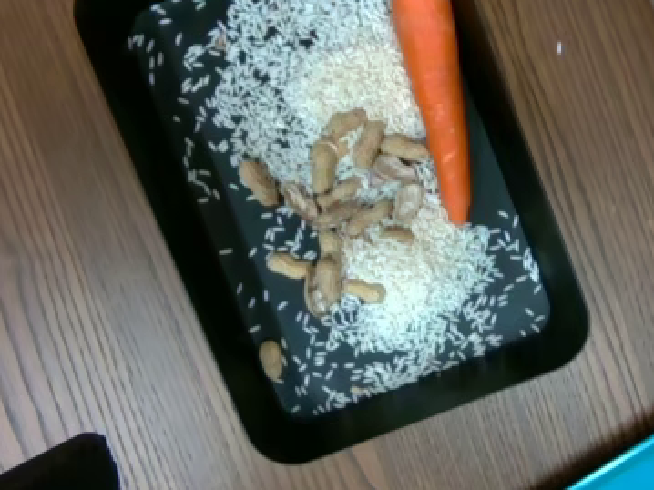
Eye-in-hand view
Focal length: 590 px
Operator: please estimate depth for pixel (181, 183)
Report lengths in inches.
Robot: 13 inches.
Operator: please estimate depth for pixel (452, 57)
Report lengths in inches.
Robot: 12 inches.
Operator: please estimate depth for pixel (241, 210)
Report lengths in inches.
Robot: 13 inches.
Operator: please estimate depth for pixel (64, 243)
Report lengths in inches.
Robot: 14 inches.
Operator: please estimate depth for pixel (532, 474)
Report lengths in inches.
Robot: 13 inches.
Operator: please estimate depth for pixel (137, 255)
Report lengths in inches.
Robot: 14 inches.
